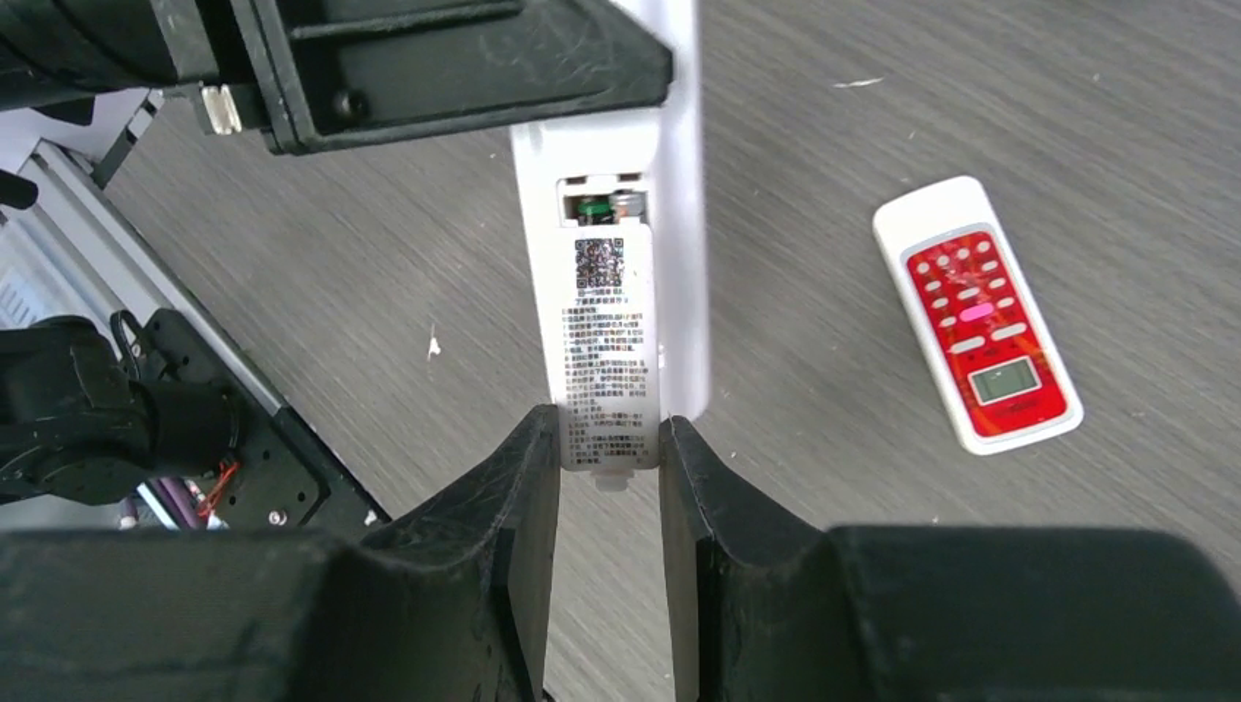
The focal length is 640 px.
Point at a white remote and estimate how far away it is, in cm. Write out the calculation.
Location: (984, 337)
Endpoints: (923, 187), (1029, 443)
Size in the image = √((1029 − 923)² + (443 − 187)²) = 277 px
Actual size ≈ 13.3 cm
Distance = focal length × actual size / size in the image = 640 × 13.3 / 277 = 30.7 cm
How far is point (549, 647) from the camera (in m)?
0.361
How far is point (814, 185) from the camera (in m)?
0.347
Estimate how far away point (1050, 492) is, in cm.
30.1
